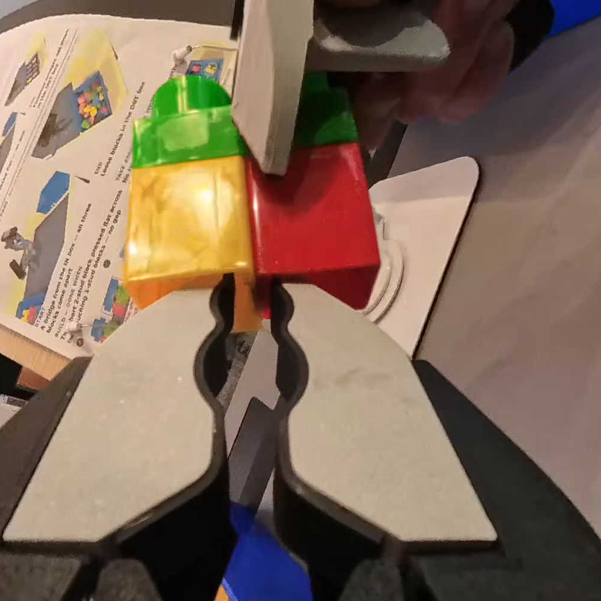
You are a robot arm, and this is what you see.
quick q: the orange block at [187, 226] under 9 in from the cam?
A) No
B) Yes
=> B
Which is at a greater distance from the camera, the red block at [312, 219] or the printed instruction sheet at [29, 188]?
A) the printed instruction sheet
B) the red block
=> A
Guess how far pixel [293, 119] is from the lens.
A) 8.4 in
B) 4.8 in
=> B
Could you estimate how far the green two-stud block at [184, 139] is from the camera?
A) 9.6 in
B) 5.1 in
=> B
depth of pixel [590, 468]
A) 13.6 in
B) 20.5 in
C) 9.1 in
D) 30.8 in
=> C
